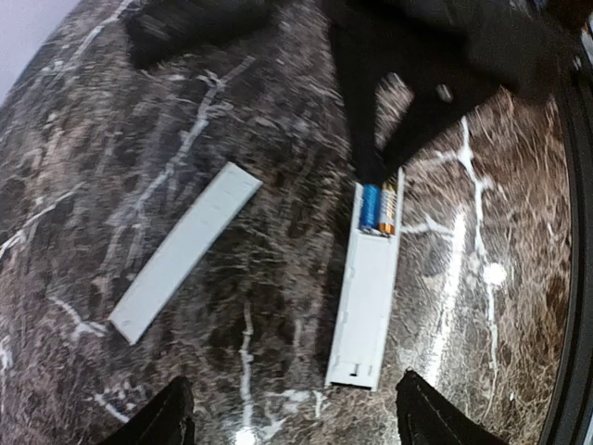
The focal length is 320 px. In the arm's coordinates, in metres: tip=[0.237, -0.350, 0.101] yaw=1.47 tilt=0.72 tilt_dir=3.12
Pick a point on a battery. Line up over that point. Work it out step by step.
Battery: at (365, 224)
Going straight down, the gripper lands at: (307, 356)
Gap right in the picture ≈ 0.038 m
Gap up in the picture ≈ 0.079 m
Picture right, in the arm's axes = (cos(yaw), sin(yaw)) = (cos(1.47), sin(1.47)) = (0.101, 0.995)
Picture up, in the arm's axes = (-sin(yaw), cos(yaw)) = (-0.995, 0.101)
Move = gap right × picture right + gap up × picture up = 0.038 × (0.101, 0.995) + 0.079 × (-0.995, 0.101) = (-0.075, 0.046) m
Goal = tip + move = (0.237, -0.350) + (-0.075, 0.046) = (0.162, -0.304) m
Length of the move = √((-0.075)² + 0.046²) = 0.088 m
Lined up already (within 0.02 m)? 0.088 ≥ 0.02, so no
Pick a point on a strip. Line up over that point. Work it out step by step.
Strip: at (232, 189)
Going straight down, the gripper lands at: (307, 356)
Gap right in the picture ≈ -0.051 m
Gap up in the picture ≈ 0.115 m
Picture right, in the arm's axes = (cos(yaw), sin(yaw)) = (cos(1.47), sin(1.47)) = (0.101, 0.995)
Picture up, in the arm's axes = (-sin(yaw), cos(yaw)) = (-0.995, 0.101)
Move = gap right × picture right + gap up × picture up = -0.051 × (0.101, 0.995) + 0.115 × (-0.995, 0.101) = (-0.120, -0.039) m
Goal = tip + move = (0.237, -0.350) + (-0.120, -0.039) = (0.117, -0.389) m
Length of the move = √((-0.120)² + (-0.039)²) = 0.126 m
Lined up already (within 0.02 m)? 0.126 ≥ 0.02, so no
